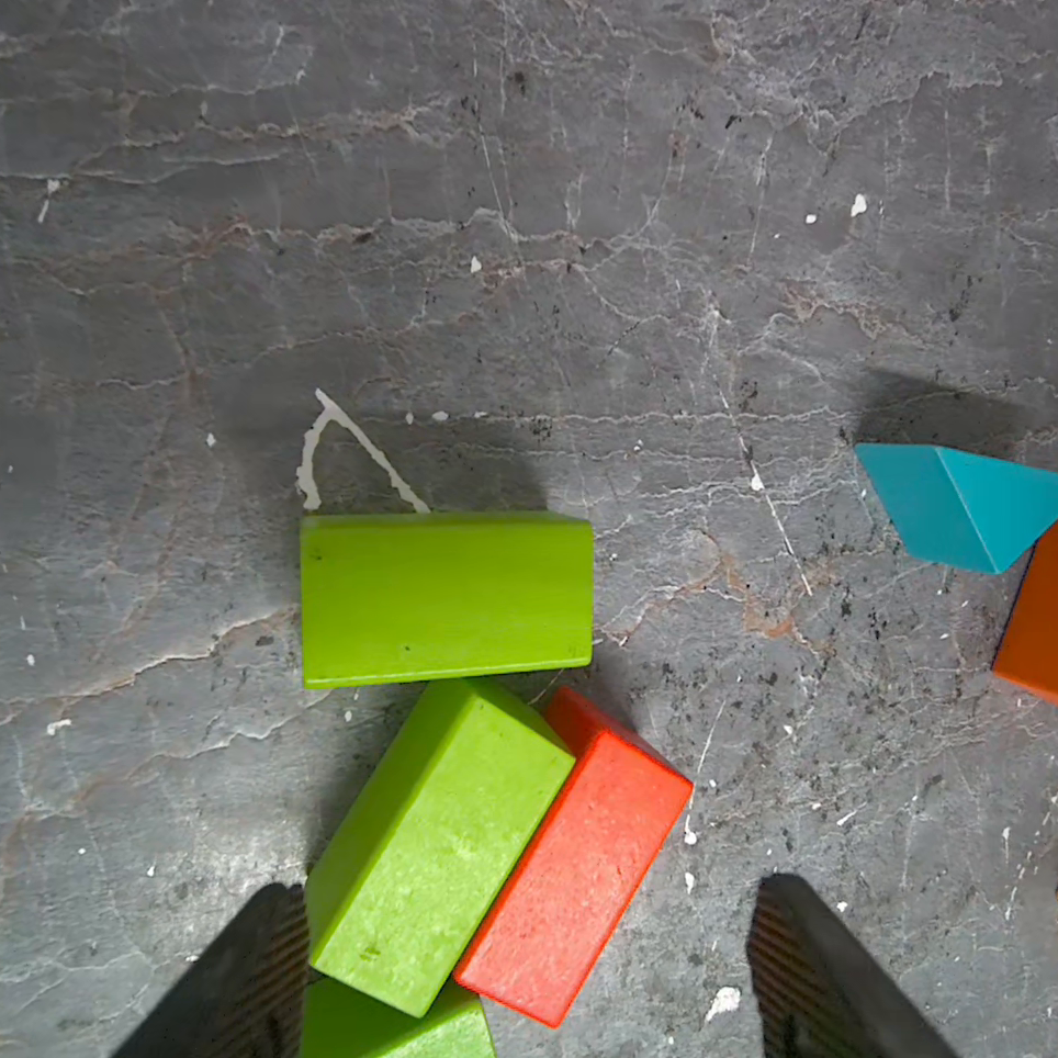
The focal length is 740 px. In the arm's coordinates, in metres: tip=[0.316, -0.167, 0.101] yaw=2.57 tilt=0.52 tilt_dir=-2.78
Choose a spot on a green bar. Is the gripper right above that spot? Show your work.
Green bar: pixel (438, 842)
Where the gripper would land: (438, 768)
Error right in the picture ≈ 0.000 m
Error up in the picture ≈ -0.015 m
Picture right, in the arm's axes = (cos(yaw), sin(yaw)) = (cos(2.57), sin(2.57)) = (-0.841, 0.541)
Picture up, in the arm's axes = (-sin(yaw), cos(yaw)) = (-0.541, -0.841)
Move = error right · picture right + error up · picture up = 0.000 · (-0.841, 0.541) + (-0.015) · (-0.541, -0.841) = (0.008, 0.013) m
Goal = tip + move = (0.316, -0.167) + (0.008, 0.013) = (0.324, -0.154) m
Distance to move = √(0.008² + 0.013²) = 0.015 m
Lined up (within 0.02 m)? 0.015 < 0.02, so yes
